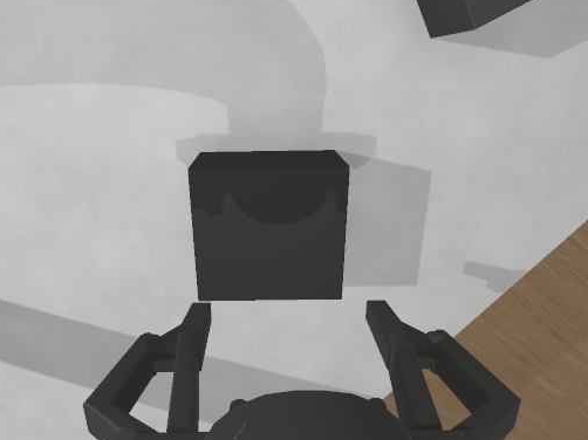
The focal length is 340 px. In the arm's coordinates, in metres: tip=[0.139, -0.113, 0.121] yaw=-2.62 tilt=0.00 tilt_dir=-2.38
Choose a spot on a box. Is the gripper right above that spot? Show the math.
Box: pixel (268, 224)
Where the gripper would land: (279, 234)
Gap right in the image ≈ -0.006 m
Gap up in the image ≈ 0.007 m
Image right, in the arm's axes = (cos(yaw), sin(yaw)) = (cos(-2.62), sin(-2.62)) = (-0.867, -0.498)
Image up, in the arm's axes = (-sin(yaw), cos(yaw)) = (0.498, -0.867)
Move = gap right × image right + gap up × image up = -0.006 × (-0.867, -0.498) + 0.007 × (0.498, -0.867) = (0.009, -0.003) m
New position = tip + move = (0.139, -0.113) + (0.009, -0.003) = (0.148, -0.116) m
Distance to move = √(0.009² + (-0.003)²) = 0.009 m
Lined up (within 0.02 m)? 0.009 < 0.02, so yes
